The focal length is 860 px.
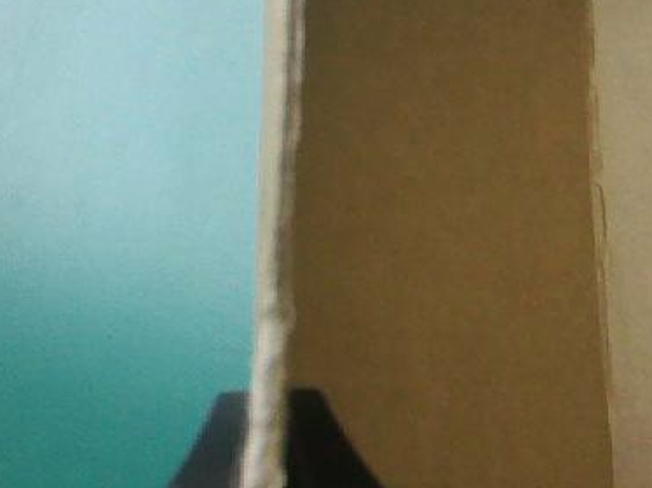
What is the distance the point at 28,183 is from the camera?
1.597ft

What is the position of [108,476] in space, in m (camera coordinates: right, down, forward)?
(-0.108, 0.116, 0.424)

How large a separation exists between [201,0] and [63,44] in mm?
98

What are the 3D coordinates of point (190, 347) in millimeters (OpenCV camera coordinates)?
(-66, 50, 415)

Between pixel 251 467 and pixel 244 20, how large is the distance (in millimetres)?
370

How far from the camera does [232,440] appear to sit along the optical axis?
0.100 m

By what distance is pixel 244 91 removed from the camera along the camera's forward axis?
427 millimetres

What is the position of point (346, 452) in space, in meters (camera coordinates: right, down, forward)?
(0.002, 0.023, 0.098)

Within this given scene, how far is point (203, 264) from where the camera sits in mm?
420

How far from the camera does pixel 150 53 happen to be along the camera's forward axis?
0.461 meters

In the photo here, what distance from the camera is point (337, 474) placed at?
92 millimetres

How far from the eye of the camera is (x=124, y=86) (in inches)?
18.33

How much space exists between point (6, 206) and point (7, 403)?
0.374 feet

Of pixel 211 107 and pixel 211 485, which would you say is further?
pixel 211 107

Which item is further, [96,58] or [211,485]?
[96,58]

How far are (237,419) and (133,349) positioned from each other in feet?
1.108

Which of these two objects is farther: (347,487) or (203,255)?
(203,255)

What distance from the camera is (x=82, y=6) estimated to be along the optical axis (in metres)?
0.492

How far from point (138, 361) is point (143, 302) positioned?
0.030 m

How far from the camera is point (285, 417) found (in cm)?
10.6

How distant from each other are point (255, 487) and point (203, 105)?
364 millimetres
